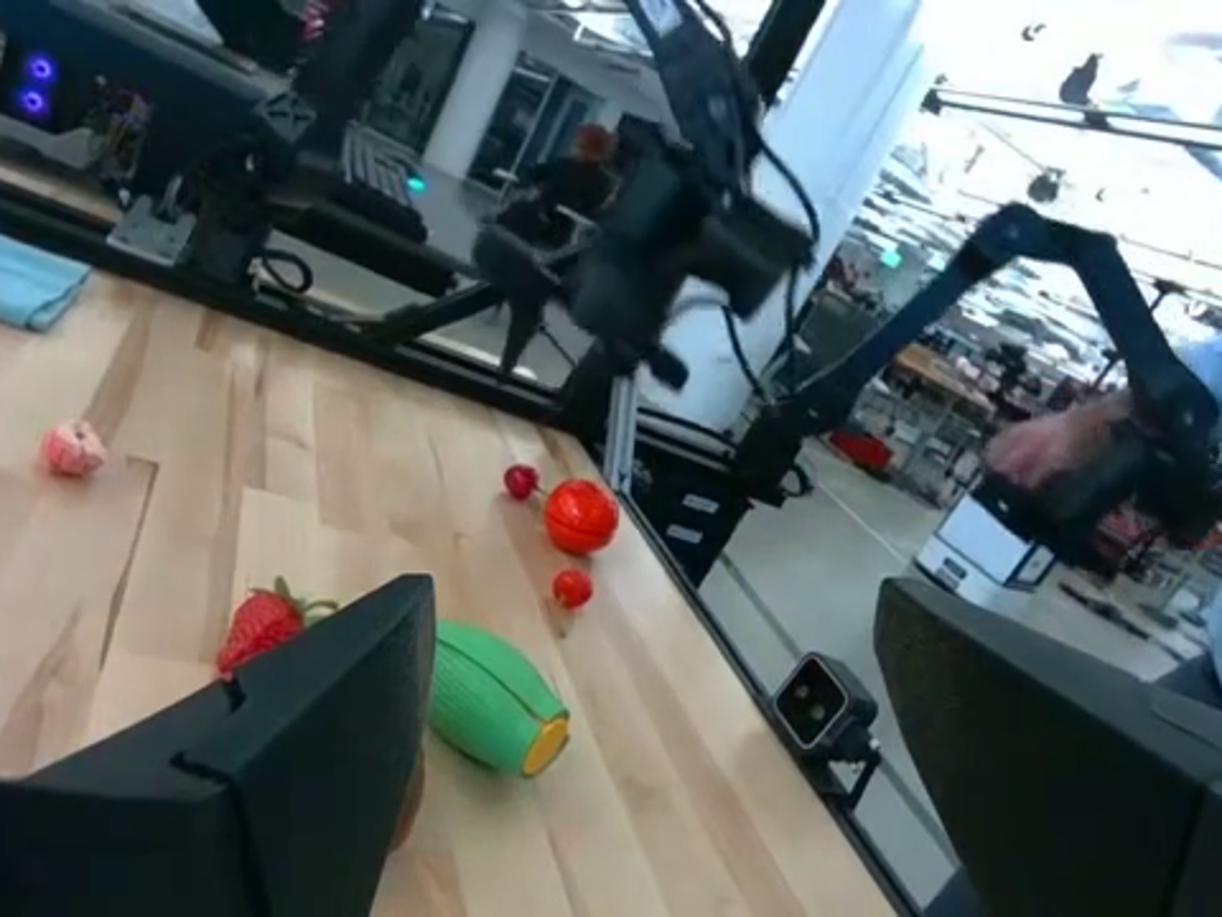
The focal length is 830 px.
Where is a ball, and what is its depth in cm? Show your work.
Pixel: (581, 508)
Endpoints: (581, 480), (581, 554)
Size in the image = 554 - 480 = 74 px
True size ≈ 5.4 cm
Depth = focal length × true size / size in the image = 830 × 5.4 / 74 = 60.6 cm
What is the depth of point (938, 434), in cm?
427.3
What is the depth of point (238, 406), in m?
0.56
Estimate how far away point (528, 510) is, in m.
0.63
